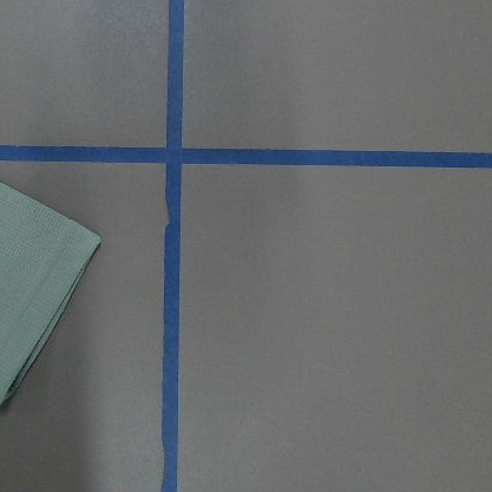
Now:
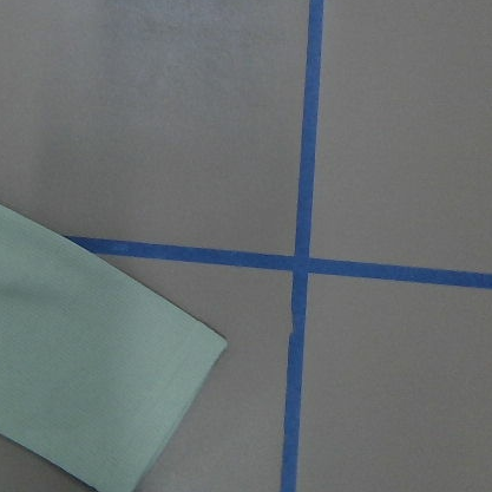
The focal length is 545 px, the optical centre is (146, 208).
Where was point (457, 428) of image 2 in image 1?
[337, 308]
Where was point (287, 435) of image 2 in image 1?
[166, 327]
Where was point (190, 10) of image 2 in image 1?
out of view
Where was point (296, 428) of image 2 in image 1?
[175, 319]
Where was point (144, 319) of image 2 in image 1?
[14, 220]
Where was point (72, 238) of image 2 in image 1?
out of view
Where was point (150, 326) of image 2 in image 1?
[20, 227]
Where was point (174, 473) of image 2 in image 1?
[53, 373]
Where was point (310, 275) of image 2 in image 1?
[183, 165]
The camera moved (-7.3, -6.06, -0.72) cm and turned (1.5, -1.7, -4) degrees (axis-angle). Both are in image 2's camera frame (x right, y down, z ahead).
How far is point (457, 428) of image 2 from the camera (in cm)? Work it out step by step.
Same point in image 1: (337, 308)
Lens distortion: small
Corrected for the turn = (337, 308) rotated by (-1.5, 1.7, 4) degrees = (348, 338)
Shift in x = 348 − 457 = -109 px
Pixels from centre = 348 − 146 = 202 px
Depth = (focal length × move right − pixels from centre × move ahead) / shift = (545 × (-7.3) − 202 × (-0.72)) / (-109) = (-3978.5 − (-145.44)) / (-109) = -3833.06 / (-109) = 35.2 cm
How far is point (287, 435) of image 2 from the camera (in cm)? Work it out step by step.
Same point in image 1: (166, 327)
Lens distortion: small
Corrected for the turn = (166, 327) rotated by (-1.5, 1.7, 4) degrees = (173, 344)
Shift in x = 173 − 287 = -114 px
Pixels from centre = 173 − 146 = 27 px
Depth = (focal length × move right − pixels from centre × move ahead) / shift = (545 × (-7.3) − 27 × (-0.72)) / (-114) = (-3978.5 − (-19.44)) / (-114) = -3959.06 / (-114) = 34.7 cm
